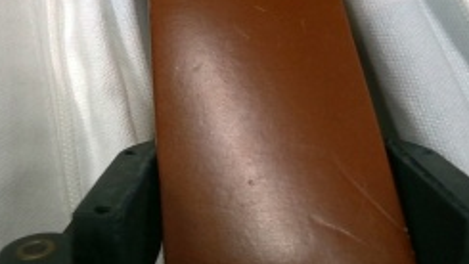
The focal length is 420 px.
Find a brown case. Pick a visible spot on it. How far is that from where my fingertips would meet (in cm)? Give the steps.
Where the fingertips would meet: pixel (271, 167), depth ≈ 11.2 cm
Brown case: pixel (255, 106), depth ≈ 9.0 cm
Forward = object depth - fingertip depth = 9.0 - 11.2 = -2.2 cm
Right of the fingertips ≈ -0.5 cm
Down from the fingertips ≈ -1.5 cm
Total distance = √(forward² + right² + down²) = √((-2.2)² + (-0.5)² + (-1.5)²) = 2.7 cm
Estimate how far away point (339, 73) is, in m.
0.094
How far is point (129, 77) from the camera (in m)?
0.131
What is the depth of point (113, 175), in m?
0.080
